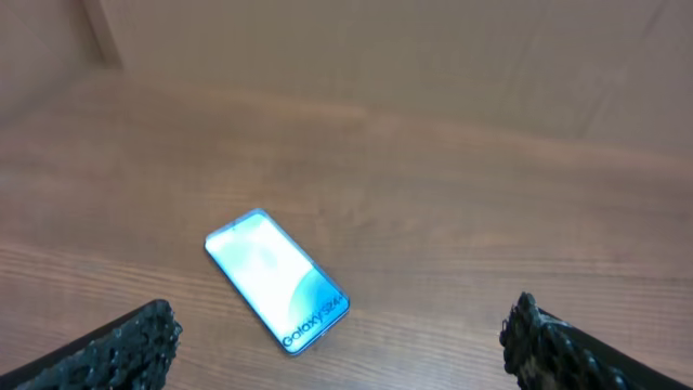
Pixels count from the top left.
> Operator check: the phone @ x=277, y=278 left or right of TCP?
left
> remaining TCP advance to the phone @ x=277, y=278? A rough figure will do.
around 8 in
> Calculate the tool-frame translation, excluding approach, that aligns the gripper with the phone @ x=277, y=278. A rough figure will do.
3 in left; 6 in down
